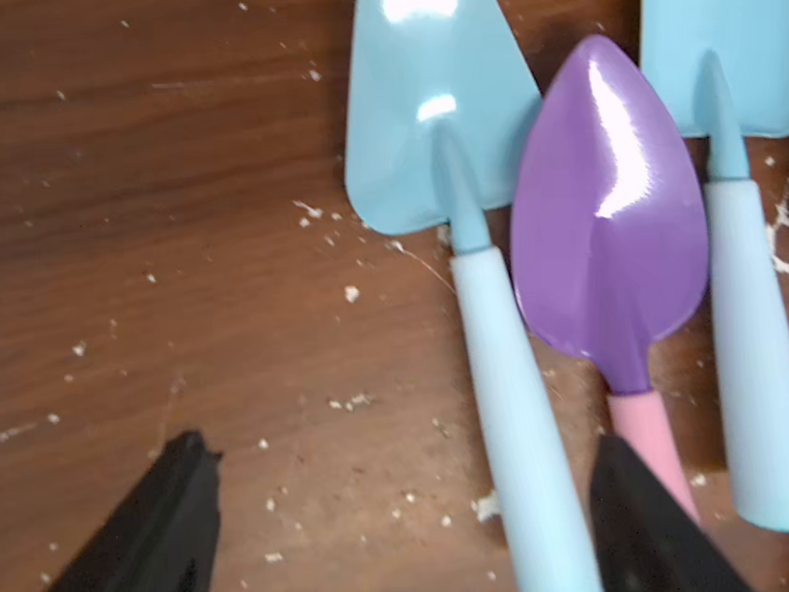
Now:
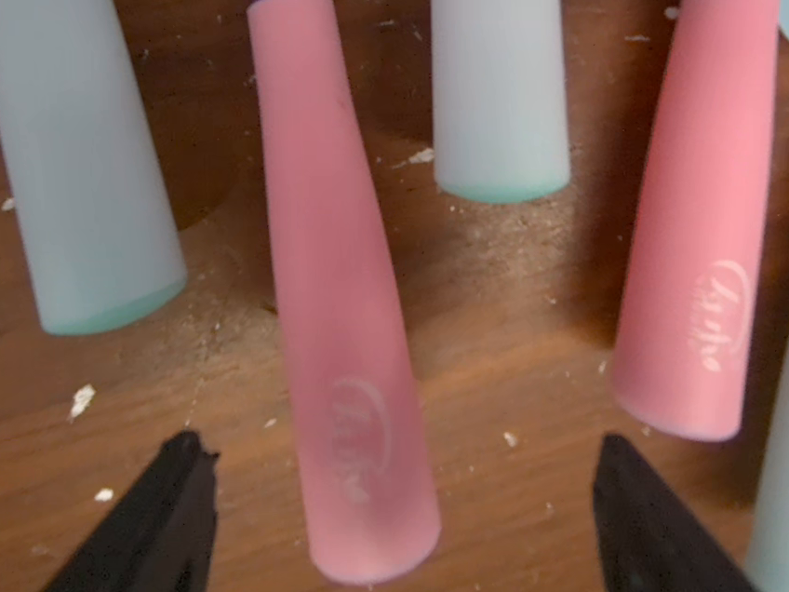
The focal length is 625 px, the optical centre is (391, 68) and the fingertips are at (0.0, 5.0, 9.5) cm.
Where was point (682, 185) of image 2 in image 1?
out of view
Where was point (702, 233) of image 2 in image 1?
out of view
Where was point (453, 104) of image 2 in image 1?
[744, 469]
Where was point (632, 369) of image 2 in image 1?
out of view
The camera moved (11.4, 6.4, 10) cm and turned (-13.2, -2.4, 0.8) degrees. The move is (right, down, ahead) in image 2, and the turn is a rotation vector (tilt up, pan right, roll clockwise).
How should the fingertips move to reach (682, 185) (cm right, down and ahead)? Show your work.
In image 1: out of view, so can't triangulate
Depth ≈ 12.9 cm
Right of the camera ≈ 6.0 cm
Down from the camera ≈ 2.2 cm
Offset = (right, down, depth) − fingertips = (6.0, 2.2, 12.9) − (0.0, 5.0, 9.5) = (6.0, -2.8, 3.4) cm
Between the fingers? no
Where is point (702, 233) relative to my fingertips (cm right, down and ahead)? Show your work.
In image 1: out of view, so can't triangulate
Depth ≈ 12.6 cm
Right of the camera ≈ 6.3 cm
Down from the camera ≈ 3.1 cm
Offset = (right, down, depth) − fingertips = (6.3, 3.1, 12.6) − (0.0, 5.0, 9.5) = (6.3, -1.9, 3.1) cm
Between the fingers? no
